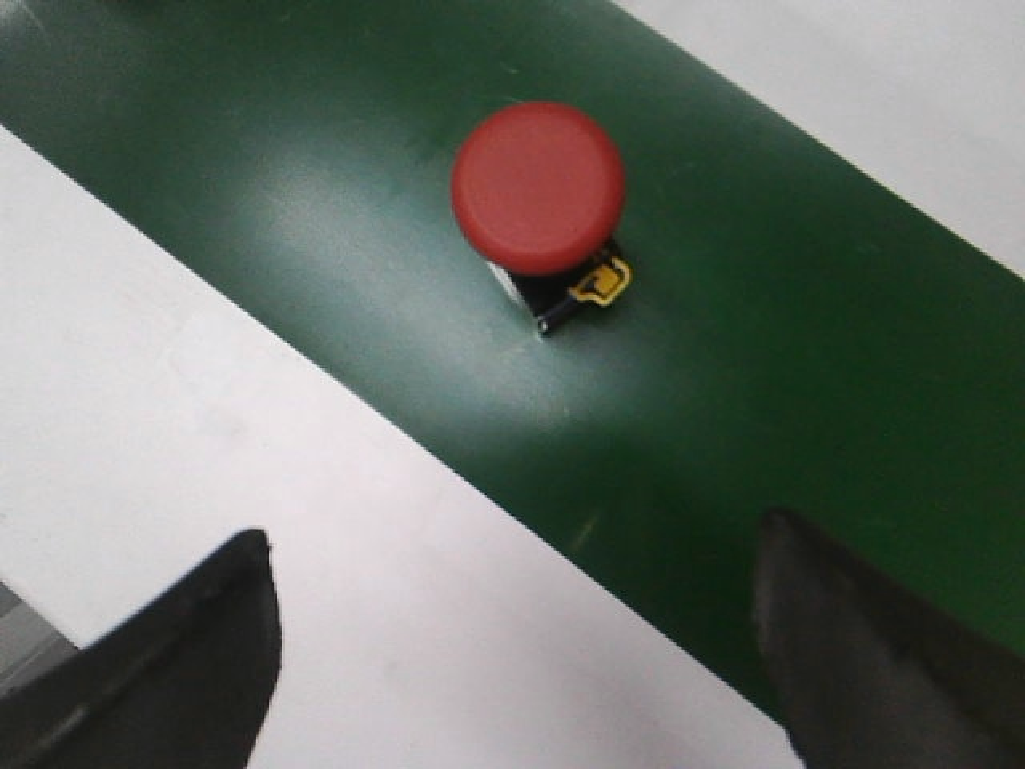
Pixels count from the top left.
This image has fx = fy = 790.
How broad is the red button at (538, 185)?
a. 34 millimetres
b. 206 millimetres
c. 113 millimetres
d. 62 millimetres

a. 34 millimetres

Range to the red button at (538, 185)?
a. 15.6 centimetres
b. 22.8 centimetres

a. 15.6 centimetres

